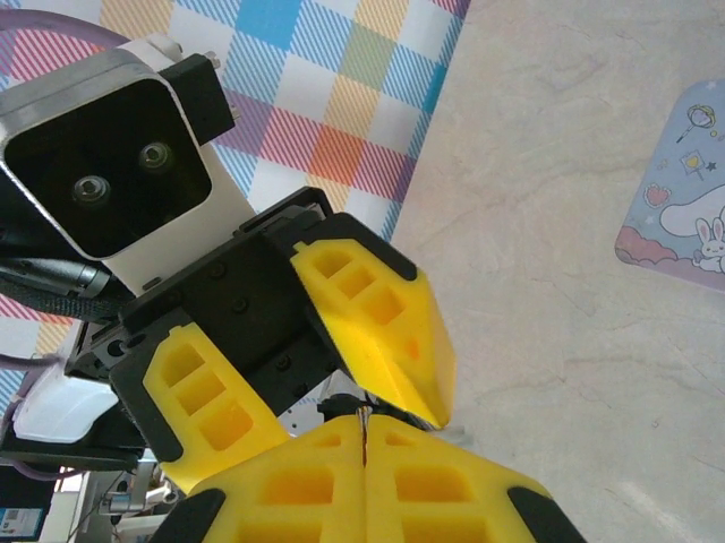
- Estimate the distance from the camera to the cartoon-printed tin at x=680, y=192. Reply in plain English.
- Seen from the camera, the cartoon-printed tin at x=680, y=192 lies at a depth of 0.291 metres.
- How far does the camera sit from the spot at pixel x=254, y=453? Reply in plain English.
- The camera sees the spot at pixel x=254, y=453 at a depth of 0.101 metres.
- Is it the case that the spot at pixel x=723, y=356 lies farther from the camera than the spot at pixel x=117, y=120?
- yes
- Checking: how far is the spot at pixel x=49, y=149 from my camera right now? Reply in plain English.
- In this image, the depth of the spot at pixel x=49, y=149 is roughly 0.102 metres.
